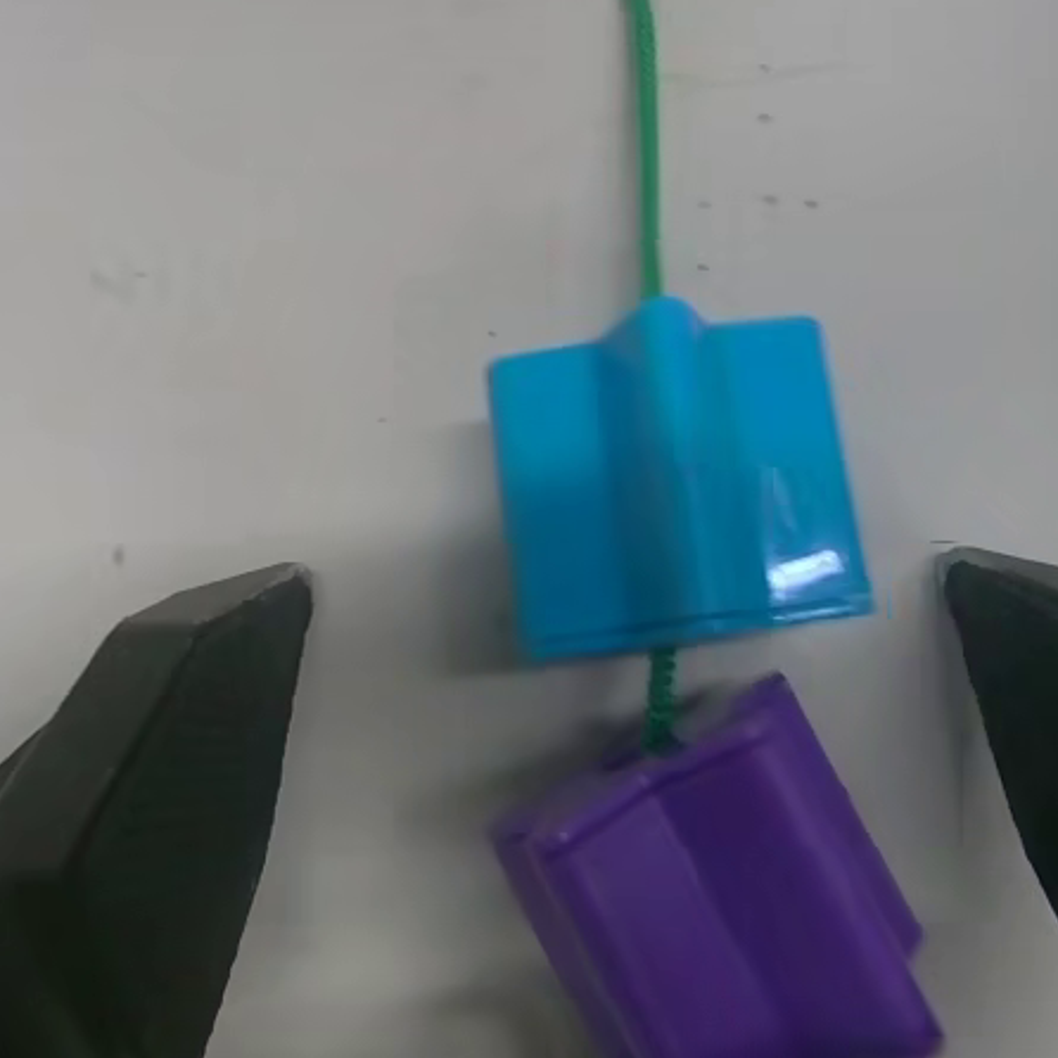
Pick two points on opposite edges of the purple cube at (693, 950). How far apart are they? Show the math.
Physical size ≈ 3.0 cm
Edge pixels: (581, 1011), (875, 852)
Size in pixels = √((875 − 581)² + (1011 − 852)²) = 334 px
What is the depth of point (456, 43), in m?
0.12
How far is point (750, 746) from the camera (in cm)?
7.7
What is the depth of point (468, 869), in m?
0.10
